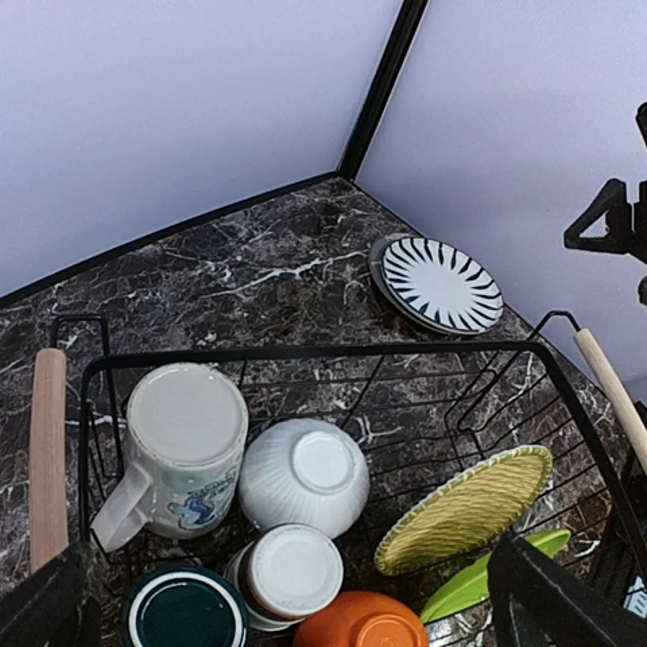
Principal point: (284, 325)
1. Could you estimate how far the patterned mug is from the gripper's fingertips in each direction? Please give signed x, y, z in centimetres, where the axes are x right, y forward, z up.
(-6.1, 17.8, 0.1)
